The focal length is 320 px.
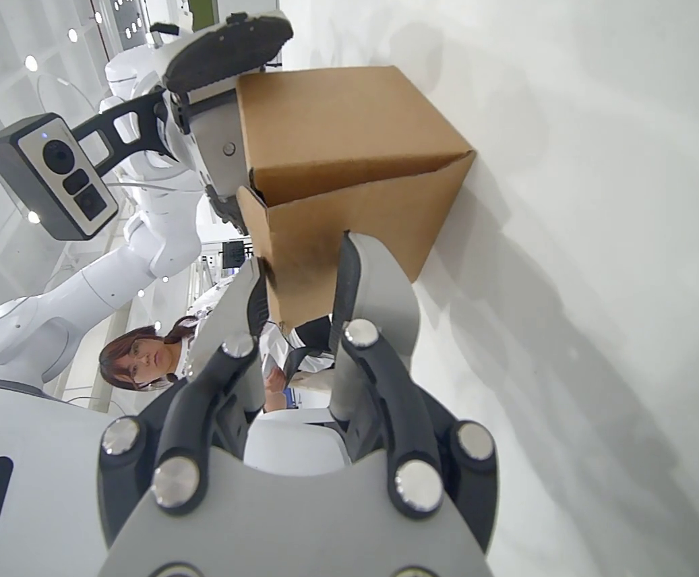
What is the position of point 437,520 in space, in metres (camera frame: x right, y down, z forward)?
(0.015, 0.039, 0.058)

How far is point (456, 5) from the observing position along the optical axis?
102 mm

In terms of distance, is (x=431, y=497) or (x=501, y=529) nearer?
(x=431, y=497)

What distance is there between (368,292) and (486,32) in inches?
3.53

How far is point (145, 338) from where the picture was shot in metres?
0.977

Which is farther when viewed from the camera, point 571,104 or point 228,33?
point 228,33

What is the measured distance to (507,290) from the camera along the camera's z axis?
0.110 metres

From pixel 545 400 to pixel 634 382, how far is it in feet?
0.101

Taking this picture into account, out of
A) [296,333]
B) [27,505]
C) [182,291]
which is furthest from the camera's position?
[182,291]

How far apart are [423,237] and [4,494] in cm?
49.1

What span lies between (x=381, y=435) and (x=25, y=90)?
599.7 cm

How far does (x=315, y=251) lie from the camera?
0.402ft

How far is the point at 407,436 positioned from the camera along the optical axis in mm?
68

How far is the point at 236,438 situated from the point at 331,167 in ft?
0.282

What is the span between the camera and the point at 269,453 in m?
0.472

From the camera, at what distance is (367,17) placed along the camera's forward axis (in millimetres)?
167

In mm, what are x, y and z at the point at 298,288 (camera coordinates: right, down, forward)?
(-22, -1, 137)

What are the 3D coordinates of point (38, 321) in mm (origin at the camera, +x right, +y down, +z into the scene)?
(-484, 55, 443)

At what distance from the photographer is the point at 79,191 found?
17.0 centimetres

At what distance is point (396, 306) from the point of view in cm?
9.9

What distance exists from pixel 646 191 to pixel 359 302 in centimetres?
7.0

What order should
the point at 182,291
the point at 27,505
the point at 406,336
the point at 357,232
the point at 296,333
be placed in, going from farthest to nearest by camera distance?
1. the point at 182,291
2. the point at 296,333
3. the point at 27,505
4. the point at 357,232
5. the point at 406,336

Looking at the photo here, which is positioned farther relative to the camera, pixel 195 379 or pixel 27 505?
pixel 27 505
